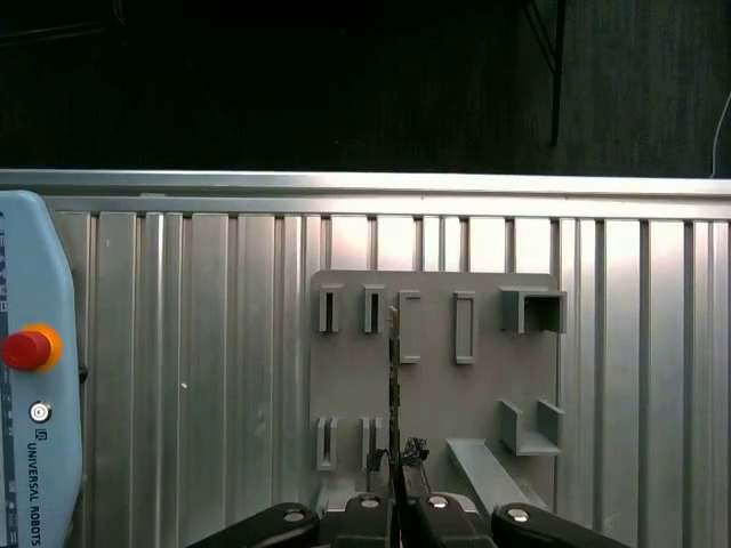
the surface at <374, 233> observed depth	389 mm
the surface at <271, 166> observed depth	1190 mm
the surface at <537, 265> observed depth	388 mm
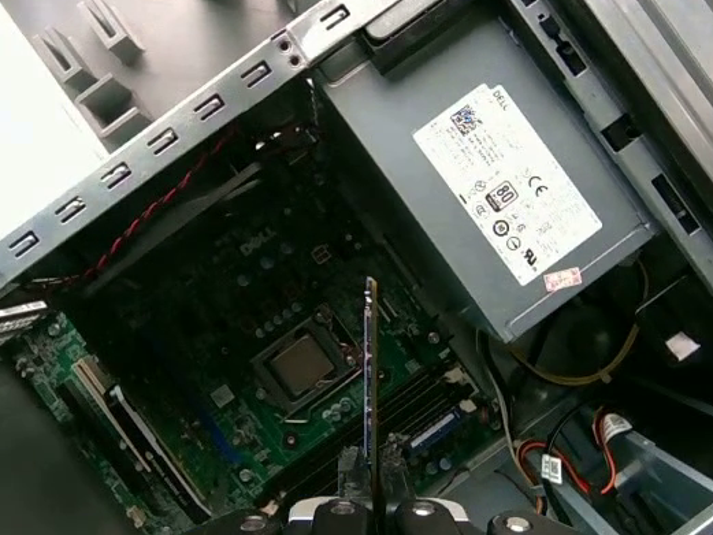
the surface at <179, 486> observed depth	291 mm
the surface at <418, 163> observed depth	224 mm
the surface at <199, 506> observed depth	293 mm
